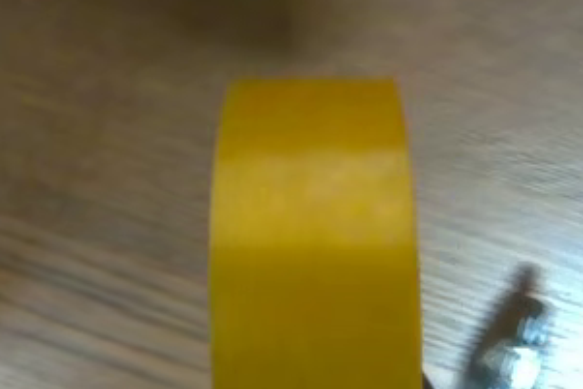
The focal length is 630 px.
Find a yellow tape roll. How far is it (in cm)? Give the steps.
Position in the image: (316, 300)
Edge pixels: (210, 298), (417, 293)
Size in pixels = sqrt((417 - 210)^2 + (298 - 293)^2) = 207 px
Real size: about 2.2 cm
Depth = focal length * real size / size in pixels = 630 * 2.2 / 207 = 6.7 cm
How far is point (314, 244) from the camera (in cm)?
6.8
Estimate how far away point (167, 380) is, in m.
0.17
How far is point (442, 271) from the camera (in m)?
0.15
